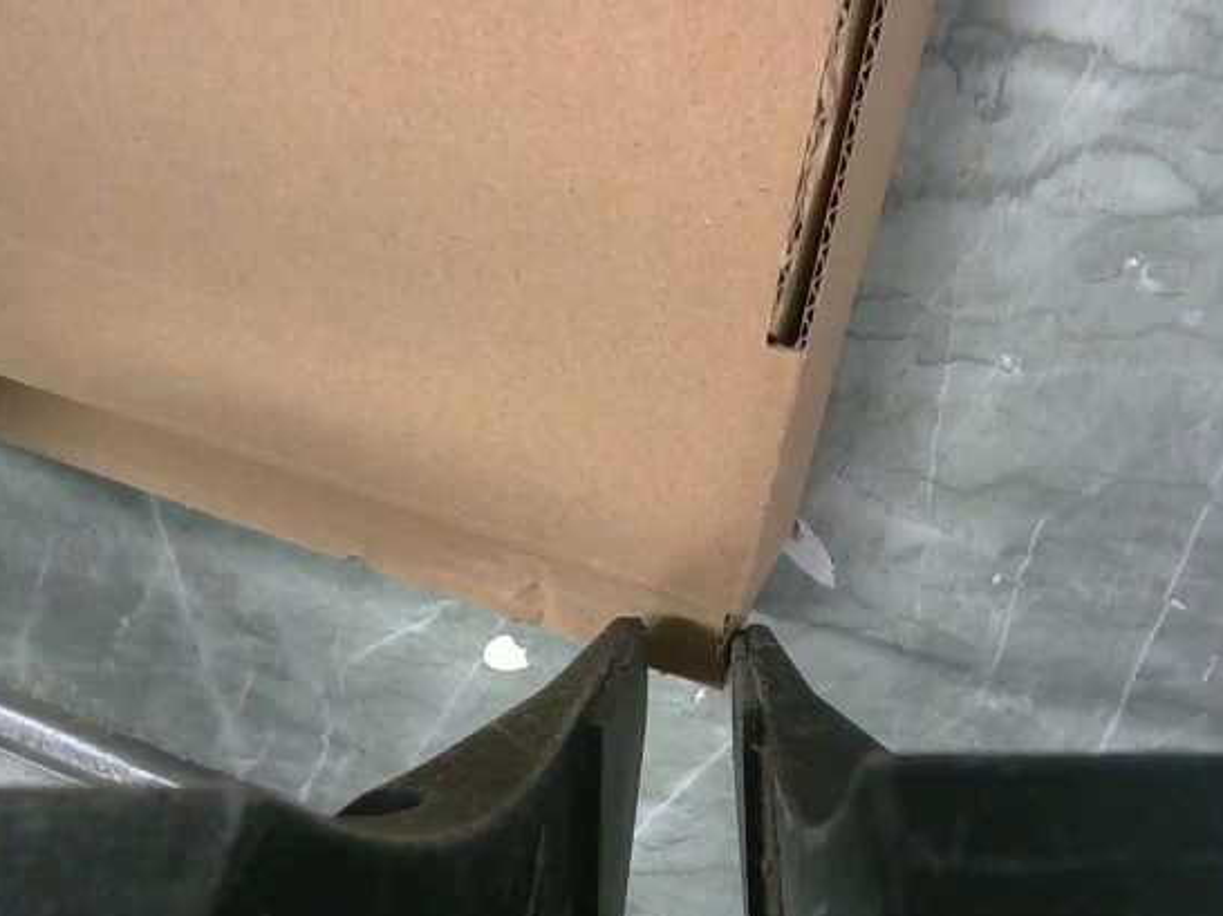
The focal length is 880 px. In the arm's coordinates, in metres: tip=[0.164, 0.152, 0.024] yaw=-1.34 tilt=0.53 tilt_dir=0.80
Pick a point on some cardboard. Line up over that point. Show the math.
Cardboard: pixel (453, 292)
Spot straight below the gripper: (704, 630)
Gap right in the picture ≈ -0.034 m
Gap up in the picture ≈ 0.056 m
Picture right, in the arm's axes = (cos(yaw), sin(yaw)) = (cos(-1.34), sin(-1.34)) = (0.229, -0.973)
Picture up, in the arm's axes = (-sin(yaw), cos(yaw)) = (0.973, 0.229)
Move = gap right × picture right + gap up × picture up = -0.034 × (0.229, -0.973) + 0.056 × (0.973, 0.229) = (0.047, 0.046) m
Goal = tip + move = (0.164, 0.152) + (0.047, 0.046) = (0.211, 0.198) m
Length of the move = √(0.047² + 0.046²) = 0.066 m
Lined up before the move (within 0.02 m)? 0.066 ≥ 0.02, so no
